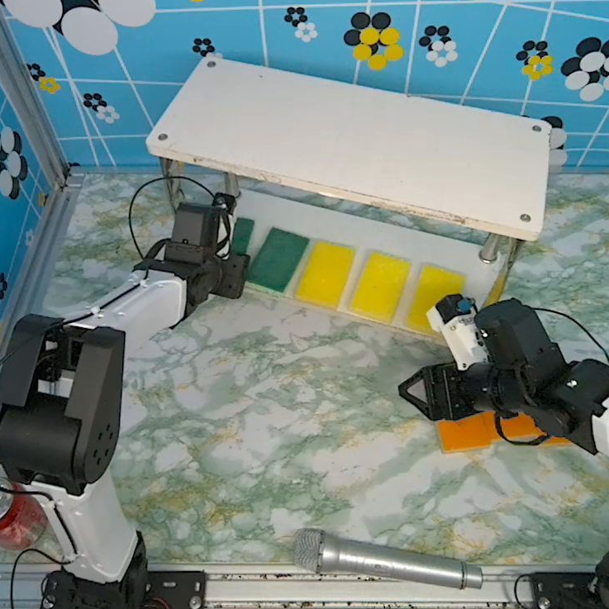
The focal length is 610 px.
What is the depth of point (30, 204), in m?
1.179
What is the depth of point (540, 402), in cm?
62.3
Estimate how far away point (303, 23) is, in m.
1.030
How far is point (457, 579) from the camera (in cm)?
74.9
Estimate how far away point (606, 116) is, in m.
1.165
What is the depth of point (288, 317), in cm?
101.5
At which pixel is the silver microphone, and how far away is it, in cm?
(321, 550), 75.5 cm
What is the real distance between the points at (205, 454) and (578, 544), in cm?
51.8
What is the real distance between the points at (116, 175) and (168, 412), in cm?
52.8
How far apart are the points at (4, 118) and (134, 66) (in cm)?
24.4
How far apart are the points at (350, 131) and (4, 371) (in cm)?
48.8
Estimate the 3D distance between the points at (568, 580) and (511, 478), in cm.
13.3
